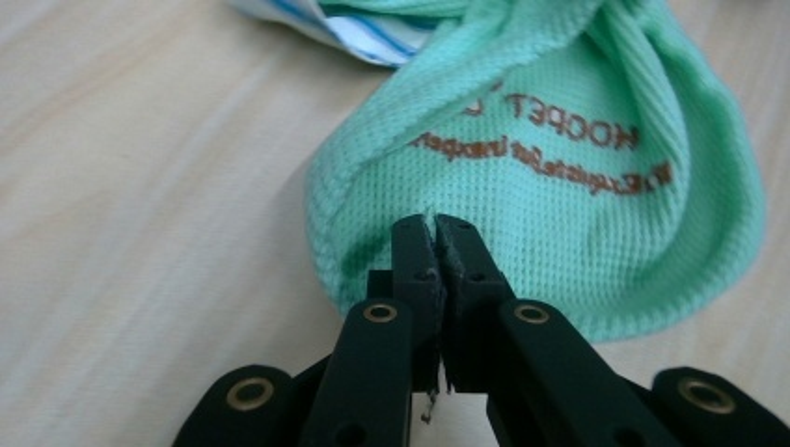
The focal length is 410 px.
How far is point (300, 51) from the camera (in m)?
0.130
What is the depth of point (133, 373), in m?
0.100
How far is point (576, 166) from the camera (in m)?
0.108
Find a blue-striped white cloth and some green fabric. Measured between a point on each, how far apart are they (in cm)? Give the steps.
Blue-striped white cloth: at (382, 40), depth ≈ 13.0 cm
Green fabric: at (552, 131), depth ≈ 11.0 cm
Difference across the image ≈ 5.8 cm
Depth difference = 13.0 - 11.0 = 2.0 cm
Distance = sqrt(difference across the image^2 + depth difference^2) = sqrt(5.8^2 + 2.0^2) = 6.1 cm
